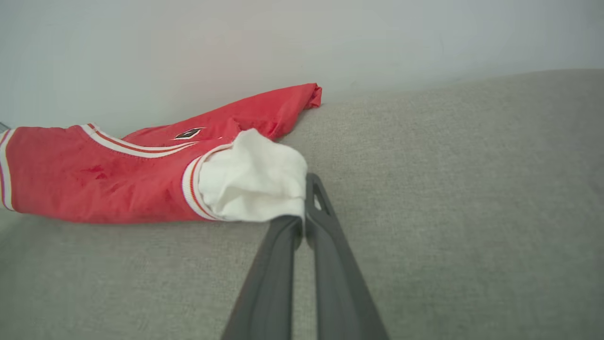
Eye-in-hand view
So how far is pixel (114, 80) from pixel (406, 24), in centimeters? 57.0cm
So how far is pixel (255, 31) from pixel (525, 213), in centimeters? 40.7cm
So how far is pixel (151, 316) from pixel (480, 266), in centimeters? 22.2cm
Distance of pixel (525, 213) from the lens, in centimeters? 14.4cm
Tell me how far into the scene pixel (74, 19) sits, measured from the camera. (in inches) 14.9in
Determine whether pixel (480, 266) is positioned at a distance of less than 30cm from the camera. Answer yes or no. yes
